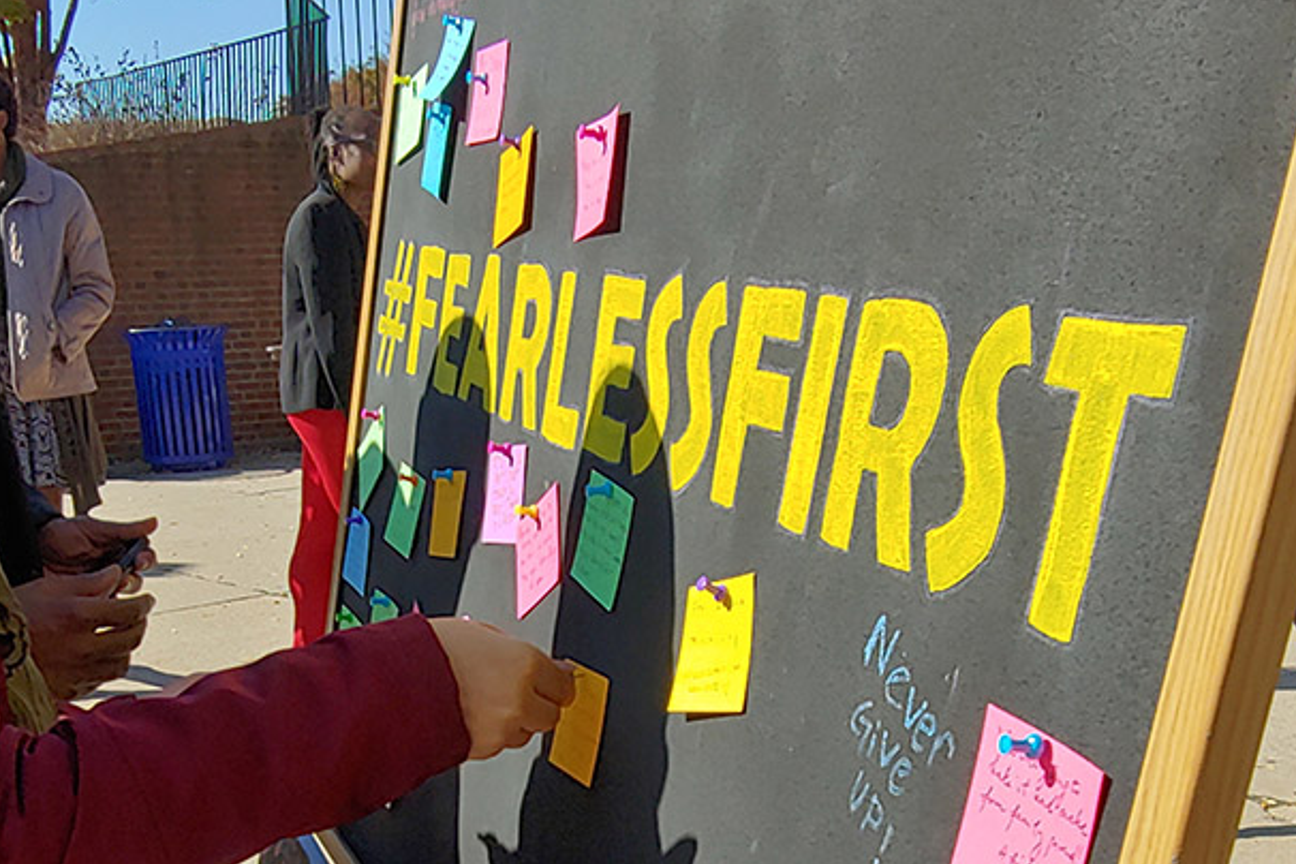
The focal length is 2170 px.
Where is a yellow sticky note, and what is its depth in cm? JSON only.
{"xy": [715, 649], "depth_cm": 129.1}
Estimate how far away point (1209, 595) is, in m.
1.009
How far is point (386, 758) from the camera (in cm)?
126.0
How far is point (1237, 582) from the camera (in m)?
0.999
